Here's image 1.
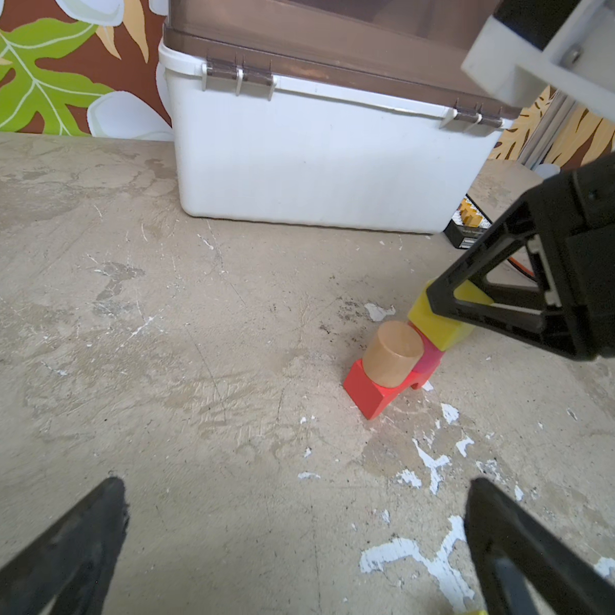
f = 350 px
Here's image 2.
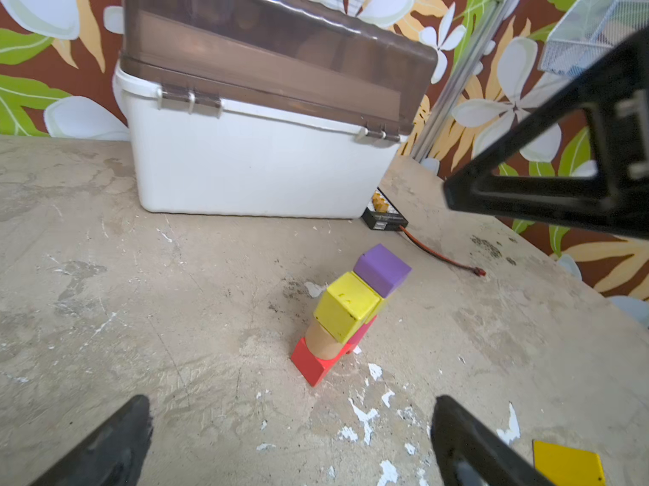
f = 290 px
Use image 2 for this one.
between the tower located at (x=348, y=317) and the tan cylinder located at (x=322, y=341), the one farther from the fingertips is the tan cylinder.
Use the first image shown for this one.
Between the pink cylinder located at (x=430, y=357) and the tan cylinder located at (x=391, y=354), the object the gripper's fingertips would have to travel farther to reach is the pink cylinder.
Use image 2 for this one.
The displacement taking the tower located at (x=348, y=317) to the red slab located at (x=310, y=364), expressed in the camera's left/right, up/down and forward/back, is 0.022 m to the left, 0.045 m down and 0.045 m forward.
